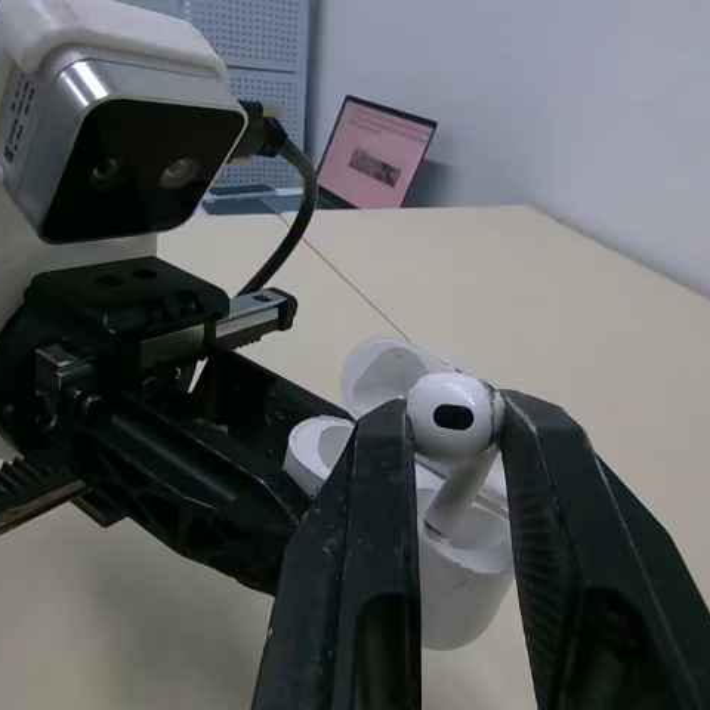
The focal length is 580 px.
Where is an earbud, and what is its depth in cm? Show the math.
Location: (456, 413)
Edges: (455, 373), (455, 460)
Apparent size = 460 − 373 = 87 px
Physical size ≈ 1.4 cm
Depth = focal length × physical size / apparent size = 580 × 1.4 / 87 = 9.3 cm
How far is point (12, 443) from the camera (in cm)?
13.8
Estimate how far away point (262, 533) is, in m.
0.101
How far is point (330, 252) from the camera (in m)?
0.583
